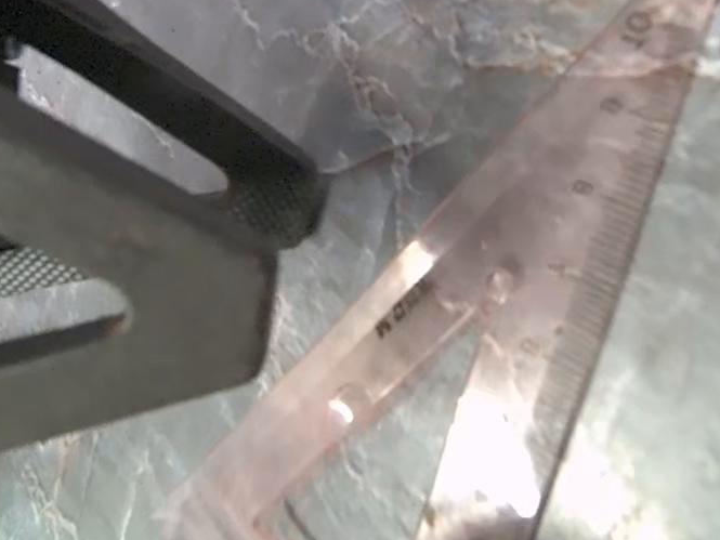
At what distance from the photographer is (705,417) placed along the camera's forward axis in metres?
0.079

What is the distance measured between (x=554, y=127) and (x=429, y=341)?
0.034 meters

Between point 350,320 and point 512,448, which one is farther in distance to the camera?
point 350,320

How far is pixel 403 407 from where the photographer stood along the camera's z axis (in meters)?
0.112

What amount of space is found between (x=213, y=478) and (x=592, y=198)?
0.093 m

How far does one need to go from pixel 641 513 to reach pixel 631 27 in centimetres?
5.4

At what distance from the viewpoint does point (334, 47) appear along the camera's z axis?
12.8 centimetres

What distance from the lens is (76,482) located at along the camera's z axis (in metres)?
0.192

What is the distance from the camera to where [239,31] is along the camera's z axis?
0.151 meters

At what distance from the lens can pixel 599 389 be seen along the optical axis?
89 millimetres

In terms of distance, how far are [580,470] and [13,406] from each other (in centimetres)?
6.6

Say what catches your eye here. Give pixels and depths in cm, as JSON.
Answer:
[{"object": "triangle", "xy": [580, 213], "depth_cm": 9.1}]

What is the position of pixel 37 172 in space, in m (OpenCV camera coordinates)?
(-0.032, -0.009, 0.074)

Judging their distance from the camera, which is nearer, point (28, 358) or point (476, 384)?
point (28, 358)

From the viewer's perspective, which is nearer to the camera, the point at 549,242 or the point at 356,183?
the point at 549,242

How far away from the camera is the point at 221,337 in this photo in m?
0.087

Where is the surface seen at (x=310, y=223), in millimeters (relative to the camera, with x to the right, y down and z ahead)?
(-8, -8, 127)

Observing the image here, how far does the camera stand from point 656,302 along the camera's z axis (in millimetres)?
84
